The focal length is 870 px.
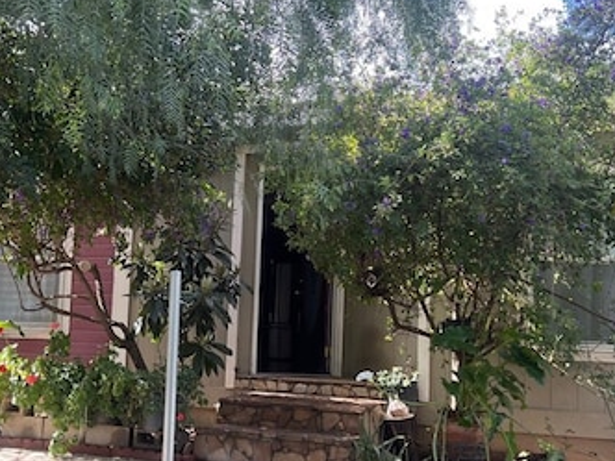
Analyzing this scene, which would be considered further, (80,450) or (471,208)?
(80,450)

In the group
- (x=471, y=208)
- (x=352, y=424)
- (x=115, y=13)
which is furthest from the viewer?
(x=352, y=424)

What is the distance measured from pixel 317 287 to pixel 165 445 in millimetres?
7657

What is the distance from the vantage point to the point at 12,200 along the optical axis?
7170mm

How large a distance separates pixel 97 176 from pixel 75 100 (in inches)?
92.1

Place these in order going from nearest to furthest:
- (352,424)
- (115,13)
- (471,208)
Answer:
(115,13) → (471,208) → (352,424)

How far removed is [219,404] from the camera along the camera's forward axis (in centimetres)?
830

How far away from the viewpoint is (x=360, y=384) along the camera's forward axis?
8.70m

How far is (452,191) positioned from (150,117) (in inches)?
95.1

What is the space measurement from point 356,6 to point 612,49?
3105 mm

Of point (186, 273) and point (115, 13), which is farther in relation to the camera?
point (186, 273)

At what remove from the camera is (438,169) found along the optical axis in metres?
6.18

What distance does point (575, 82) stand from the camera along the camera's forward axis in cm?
680

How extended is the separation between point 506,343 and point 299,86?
3.05m

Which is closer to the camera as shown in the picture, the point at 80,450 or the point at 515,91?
the point at 515,91

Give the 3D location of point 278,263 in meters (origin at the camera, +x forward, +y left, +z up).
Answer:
(10.37, 0.35, -0.40)

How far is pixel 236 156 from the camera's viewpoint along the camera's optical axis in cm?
689

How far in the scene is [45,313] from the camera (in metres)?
9.81

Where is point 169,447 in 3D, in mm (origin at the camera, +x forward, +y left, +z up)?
(3293, 530, -833)

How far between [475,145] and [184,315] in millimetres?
3172

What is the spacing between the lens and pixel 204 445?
306 inches

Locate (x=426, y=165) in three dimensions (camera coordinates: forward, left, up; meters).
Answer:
(6.22, -0.83, 0.45)

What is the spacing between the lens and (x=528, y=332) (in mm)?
6914
